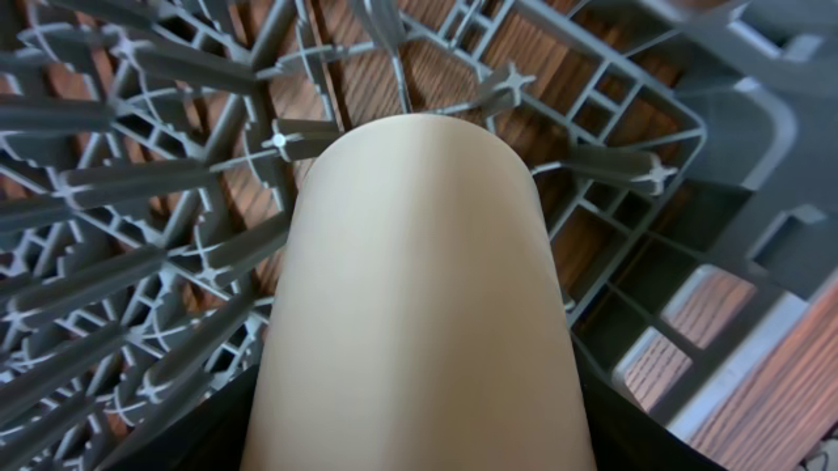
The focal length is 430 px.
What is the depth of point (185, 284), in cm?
23.2
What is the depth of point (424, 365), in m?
0.06
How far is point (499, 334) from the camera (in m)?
0.07
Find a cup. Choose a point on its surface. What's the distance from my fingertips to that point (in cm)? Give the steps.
Where the fingertips would meet: pixel (414, 389), depth ≈ 9.5 cm
Cup: pixel (419, 288), depth ≈ 7.0 cm
Forward = object depth − fingertip depth = 7.0 − 9.5 = -2.5 cm
Right of the fingertips ≈ 0.1 cm
Down from the fingertips ≈ -2.6 cm
Straight-line distance = √(forward² + right² + down²) = √((-2.5)² + 0.1² + (-2.6)²) = 3.6 cm
